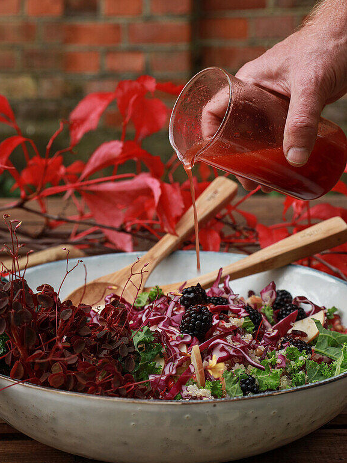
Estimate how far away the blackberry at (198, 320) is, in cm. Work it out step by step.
Opposite edges: (204, 305), (191, 336)
Physical span ~ 4.2 cm
Apparent span = sqrt((204 - 191)**2 + (336 - 305)**2) = 34 px
Focal length ~ 600 px
Depth = focal length * physical span / apparent span = 600 * 4.2 / 34 = 74.1 cm
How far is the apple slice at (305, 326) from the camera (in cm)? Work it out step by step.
Opposite edges: (324, 311), (303, 340)
Physical span ~ 4.8 cm
Apparent span = sqrt((324 - 303)**2 + (340 - 311)**2) = 36 px
Depth = focal length * physical span / apparent span = 600 * 4.8 / 36 = 80.0 cm
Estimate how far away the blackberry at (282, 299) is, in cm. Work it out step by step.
Opposite edges: (278, 289), (278, 309)
Physical span ~ 3.0 cm
Apparent span = 309 - 289 = 20 px
Depth = focal length * physical span / apparent span = 600 * 3.0 / 20 = 90.0 cm
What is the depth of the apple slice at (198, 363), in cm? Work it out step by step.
Opposite edges: (193, 345), (202, 387)
Physical span ~ 4.8 cm
Apparent span = sqrt((202 - 193)**2 + (387 - 345)**2) = 43 px
Depth = focal length * physical span / apparent span = 600 * 4.8 / 43 = 67.0 cm
